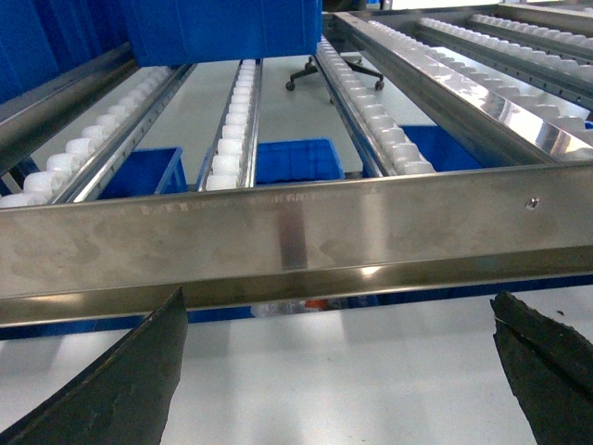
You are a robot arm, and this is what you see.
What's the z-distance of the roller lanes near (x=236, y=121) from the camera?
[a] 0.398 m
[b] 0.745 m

a

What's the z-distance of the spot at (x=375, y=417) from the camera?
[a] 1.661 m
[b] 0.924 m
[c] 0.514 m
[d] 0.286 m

d

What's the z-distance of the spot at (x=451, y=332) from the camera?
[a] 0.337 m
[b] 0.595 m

a

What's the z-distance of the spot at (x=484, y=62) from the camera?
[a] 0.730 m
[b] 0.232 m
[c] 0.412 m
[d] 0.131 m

a

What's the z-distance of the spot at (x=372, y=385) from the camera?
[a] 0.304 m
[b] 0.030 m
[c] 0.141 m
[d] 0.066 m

a

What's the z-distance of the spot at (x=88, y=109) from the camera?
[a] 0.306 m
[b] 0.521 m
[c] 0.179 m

b

